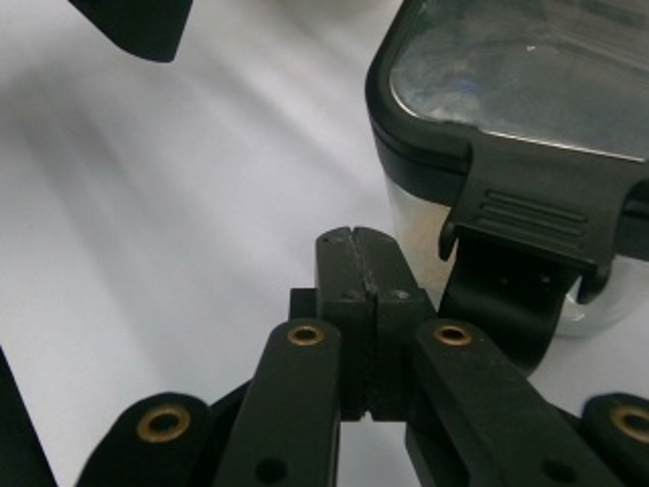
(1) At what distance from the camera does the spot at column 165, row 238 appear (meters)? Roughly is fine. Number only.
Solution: 0.19
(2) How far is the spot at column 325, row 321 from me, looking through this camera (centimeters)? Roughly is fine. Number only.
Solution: 8
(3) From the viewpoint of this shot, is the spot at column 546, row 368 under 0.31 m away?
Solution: yep
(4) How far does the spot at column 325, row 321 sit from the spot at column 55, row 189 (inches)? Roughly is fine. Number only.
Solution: 8
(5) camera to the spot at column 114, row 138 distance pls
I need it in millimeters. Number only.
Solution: 226
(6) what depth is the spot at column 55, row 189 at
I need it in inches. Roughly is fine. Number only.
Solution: 9
